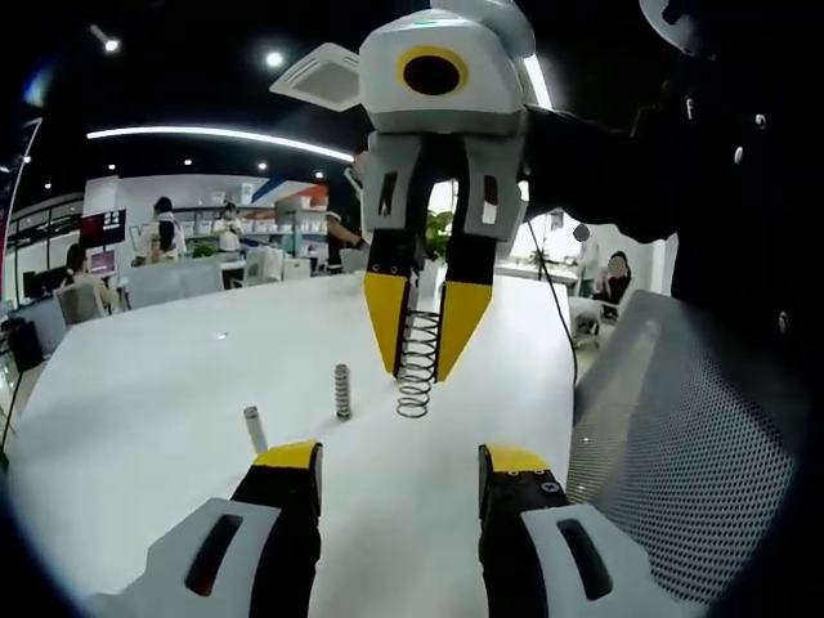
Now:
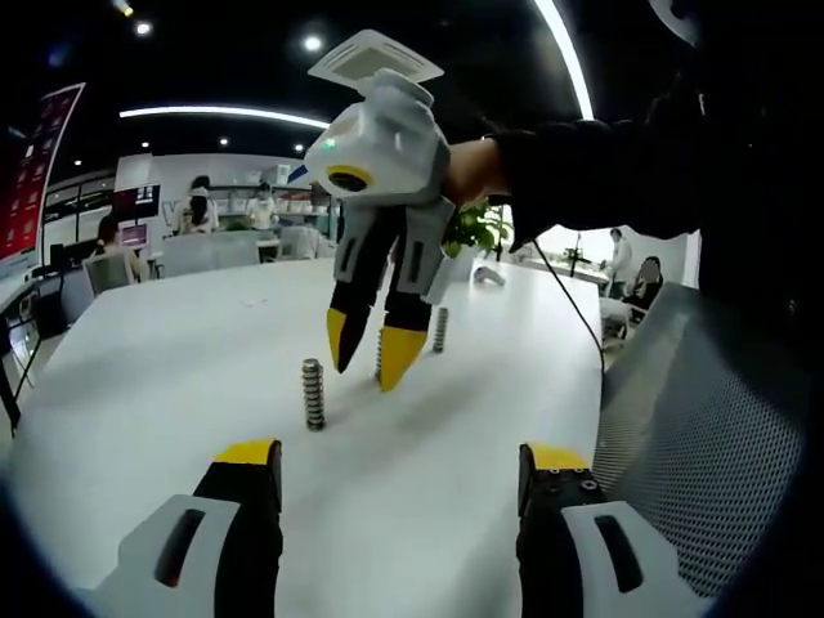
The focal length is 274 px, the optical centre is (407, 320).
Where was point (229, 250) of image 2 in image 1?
[196, 275]
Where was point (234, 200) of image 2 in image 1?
[200, 221]
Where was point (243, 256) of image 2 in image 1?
[209, 282]
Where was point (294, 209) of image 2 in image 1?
[259, 228]
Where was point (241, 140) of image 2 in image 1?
[205, 160]
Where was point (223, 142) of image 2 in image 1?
[187, 162]
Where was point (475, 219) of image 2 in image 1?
[436, 233]
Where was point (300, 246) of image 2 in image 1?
[266, 266]
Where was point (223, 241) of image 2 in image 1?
[190, 266]
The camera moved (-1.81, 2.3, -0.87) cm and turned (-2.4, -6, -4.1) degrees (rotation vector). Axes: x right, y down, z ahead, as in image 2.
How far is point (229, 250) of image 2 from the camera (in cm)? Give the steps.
Same point in image 1: (196, 275)
Lens distortion: too large to triangulate
Depth ≈ 101.4 cm
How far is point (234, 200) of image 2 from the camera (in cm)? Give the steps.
Same point in image 1: (200, 221)
Lens distortion: too large to triangulate
Depth ≈ 348.3 cm
